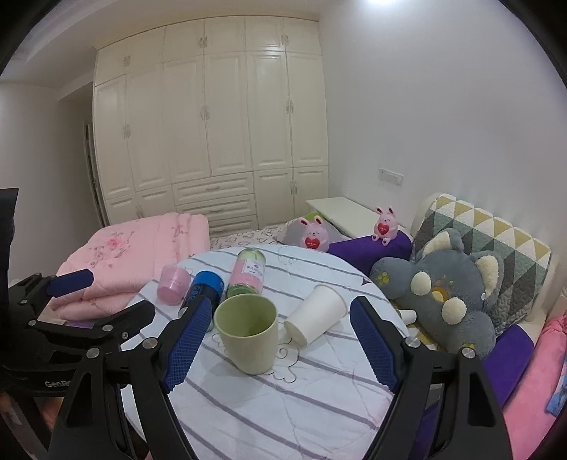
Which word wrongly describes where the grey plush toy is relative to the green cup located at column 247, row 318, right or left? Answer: Left
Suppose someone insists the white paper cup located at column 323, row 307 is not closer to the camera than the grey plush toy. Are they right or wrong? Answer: Wrong
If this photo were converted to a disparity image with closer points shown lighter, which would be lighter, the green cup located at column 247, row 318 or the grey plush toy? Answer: The green cup
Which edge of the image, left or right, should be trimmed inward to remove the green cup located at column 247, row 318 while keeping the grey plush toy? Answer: Left
